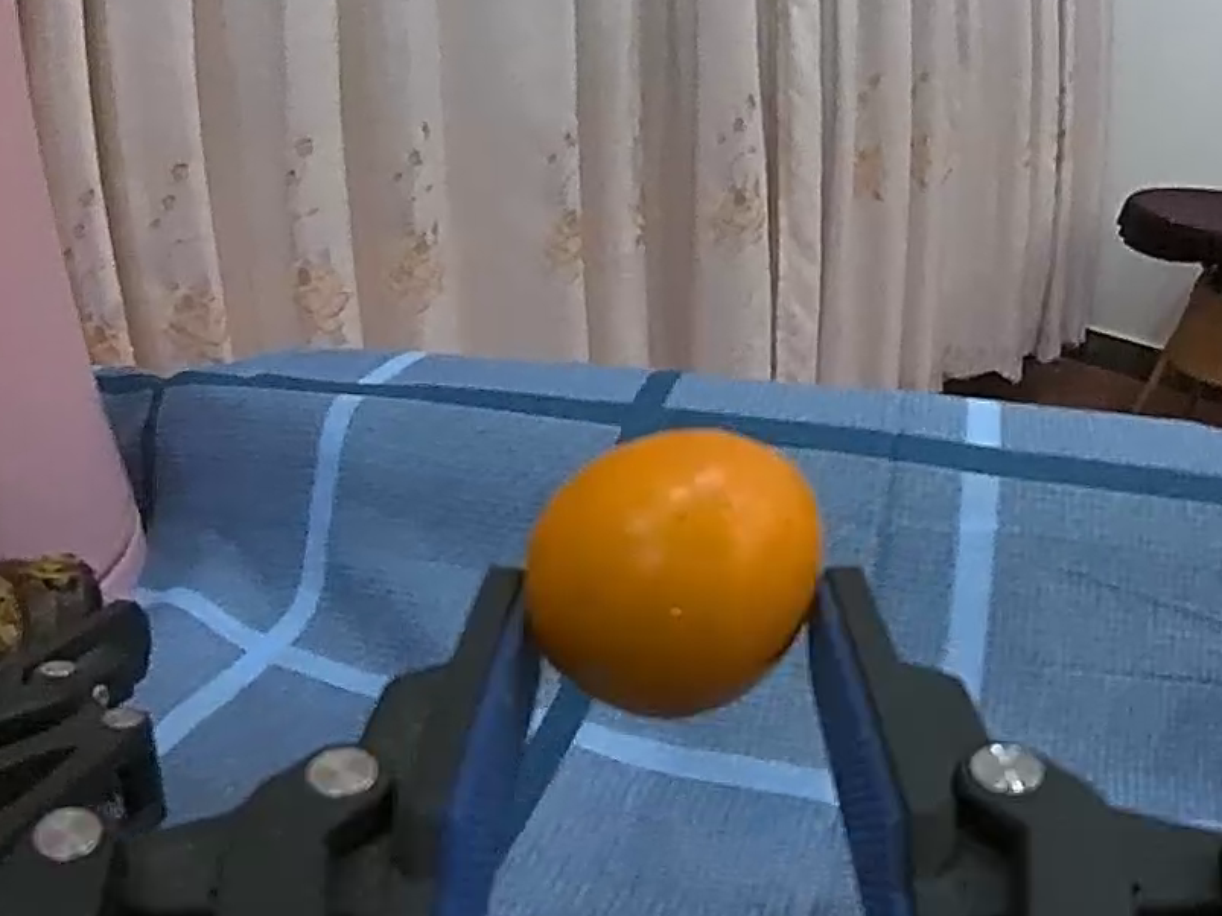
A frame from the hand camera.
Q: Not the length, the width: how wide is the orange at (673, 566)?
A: Approx. 3.4 cm
